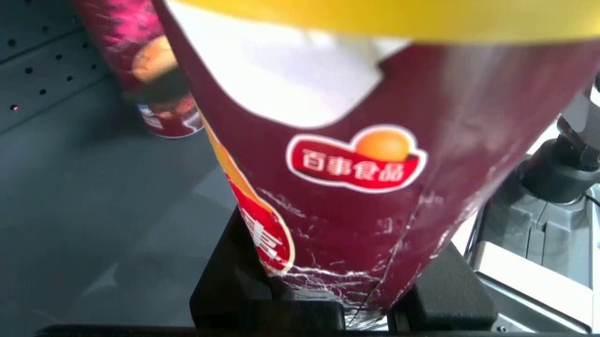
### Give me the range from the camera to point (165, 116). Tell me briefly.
Around 27.2 cm.

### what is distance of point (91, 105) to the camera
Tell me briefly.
29.3 cm from the camera.

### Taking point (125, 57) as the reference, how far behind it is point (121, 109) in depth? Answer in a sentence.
Depth difference is 7.6 cm.

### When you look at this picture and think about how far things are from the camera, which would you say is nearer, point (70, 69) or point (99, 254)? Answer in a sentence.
It's point (99, 254).

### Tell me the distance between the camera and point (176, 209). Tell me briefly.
26.2 cm from the camera.

